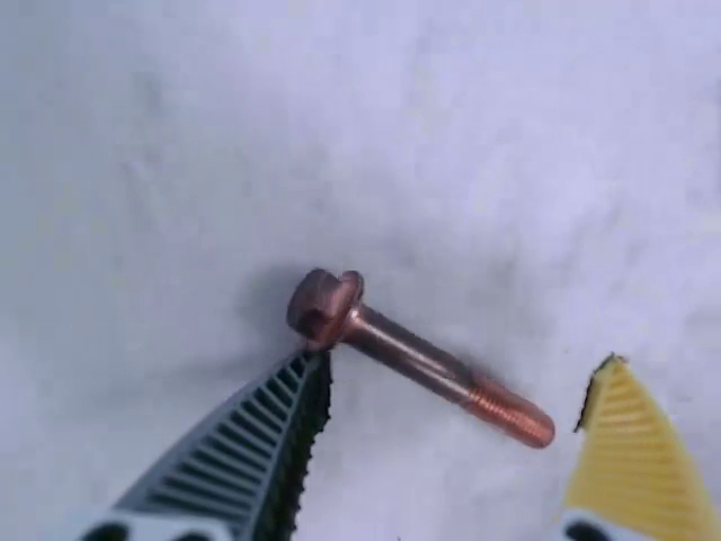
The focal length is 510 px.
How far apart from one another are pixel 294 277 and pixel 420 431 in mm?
51

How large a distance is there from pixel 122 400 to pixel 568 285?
0.112m

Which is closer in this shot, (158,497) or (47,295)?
(158,497)

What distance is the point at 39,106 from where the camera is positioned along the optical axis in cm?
10.8

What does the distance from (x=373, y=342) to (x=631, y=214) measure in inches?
2.99

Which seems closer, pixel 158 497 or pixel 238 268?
pixel 158 497

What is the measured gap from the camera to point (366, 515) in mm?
129

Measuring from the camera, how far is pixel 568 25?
12.5 cm

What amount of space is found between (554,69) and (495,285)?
0.055 m

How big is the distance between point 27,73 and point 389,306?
0.094 m

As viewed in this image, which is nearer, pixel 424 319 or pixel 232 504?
pixel 232 504

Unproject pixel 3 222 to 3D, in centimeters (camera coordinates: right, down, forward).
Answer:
(-7.6, -1.1, 10.8)

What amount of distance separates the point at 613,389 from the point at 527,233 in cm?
4.3

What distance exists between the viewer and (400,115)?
121mm

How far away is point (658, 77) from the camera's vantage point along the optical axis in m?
0.131

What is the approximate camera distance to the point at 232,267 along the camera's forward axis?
117mm

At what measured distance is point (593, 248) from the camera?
133 millimetres

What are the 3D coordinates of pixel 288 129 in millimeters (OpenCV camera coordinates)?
(-17, -33, 117)

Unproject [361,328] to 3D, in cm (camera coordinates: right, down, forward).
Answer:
(0.0, 1.3, 11.9)

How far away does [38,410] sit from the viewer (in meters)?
0.113

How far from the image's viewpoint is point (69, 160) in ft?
0.359
